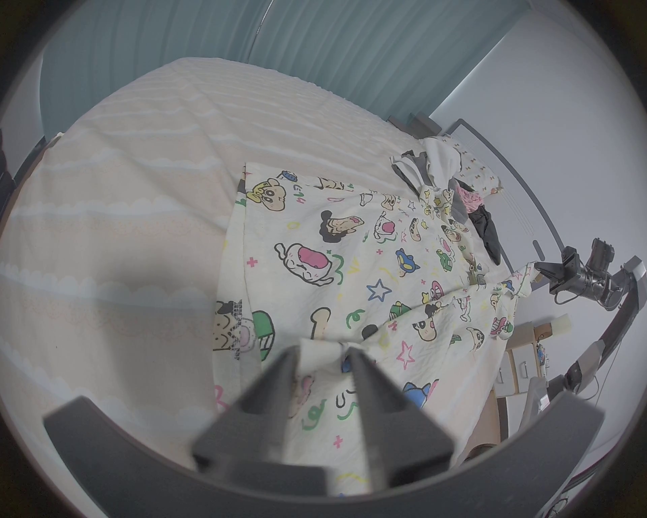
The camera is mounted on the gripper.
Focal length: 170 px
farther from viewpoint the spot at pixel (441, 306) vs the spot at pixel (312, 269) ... the spot at pixel (441, 306)
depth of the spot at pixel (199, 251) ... 116mm
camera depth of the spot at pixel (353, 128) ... 476mm
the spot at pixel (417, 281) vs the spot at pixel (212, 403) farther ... the spot at pixel (417, 281)
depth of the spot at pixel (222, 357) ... 90mm
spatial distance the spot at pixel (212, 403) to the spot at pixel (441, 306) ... 252mm
